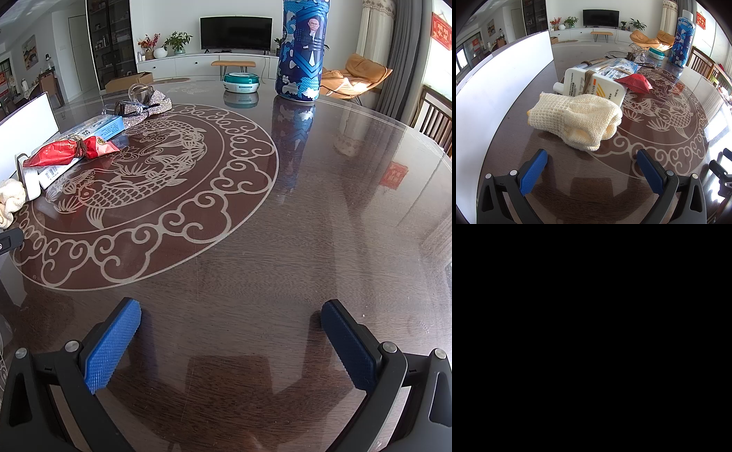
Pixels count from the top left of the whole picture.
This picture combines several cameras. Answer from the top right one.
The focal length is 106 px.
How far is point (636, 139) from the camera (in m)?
0.125
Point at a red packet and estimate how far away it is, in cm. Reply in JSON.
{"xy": [635, 82], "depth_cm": 11.4}
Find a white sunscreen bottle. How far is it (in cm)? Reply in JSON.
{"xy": [594, 86], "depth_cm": 12.5}
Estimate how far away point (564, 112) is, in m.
0.099
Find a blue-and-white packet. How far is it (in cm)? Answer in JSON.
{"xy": [617, 72], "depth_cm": 17.4}
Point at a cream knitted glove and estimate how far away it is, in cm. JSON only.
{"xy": [575, 119], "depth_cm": 9.2}
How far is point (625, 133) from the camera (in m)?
0.130
